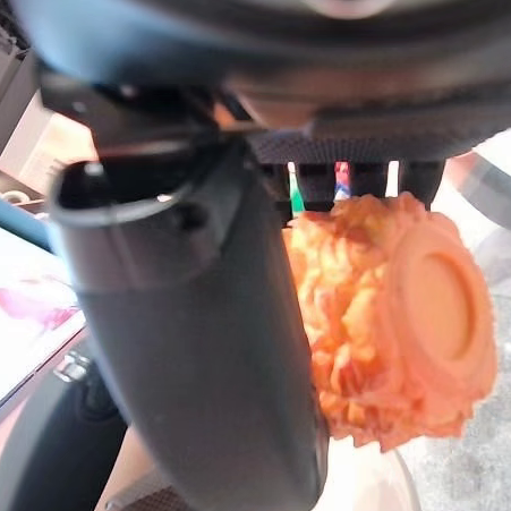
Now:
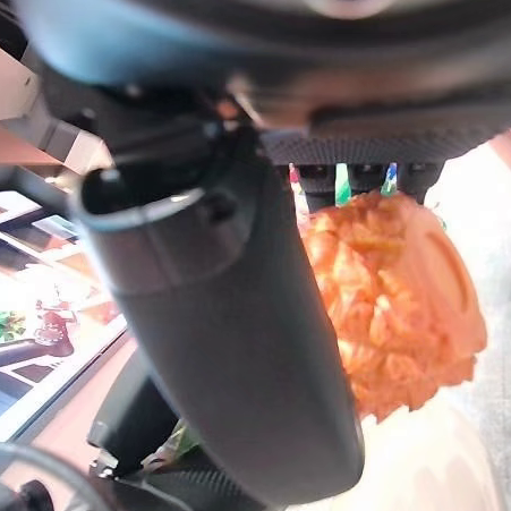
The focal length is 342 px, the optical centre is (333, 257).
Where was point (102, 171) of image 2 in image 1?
on the gripper
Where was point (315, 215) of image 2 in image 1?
hidden
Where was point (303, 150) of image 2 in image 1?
on the gripper
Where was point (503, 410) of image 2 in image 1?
hidden
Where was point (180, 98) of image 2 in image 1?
on the gripper
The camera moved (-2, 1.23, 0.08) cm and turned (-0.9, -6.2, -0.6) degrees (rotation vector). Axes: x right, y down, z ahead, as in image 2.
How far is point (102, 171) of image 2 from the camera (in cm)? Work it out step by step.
Same point in image 1: it moves with the camera, so can't triangulate
Estimated depth ≈ 5.1 cm
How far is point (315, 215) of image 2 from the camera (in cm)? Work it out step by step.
Same point in image 1: hidden, so can't triangulate
Estimated depth ≈ 11.7 cm
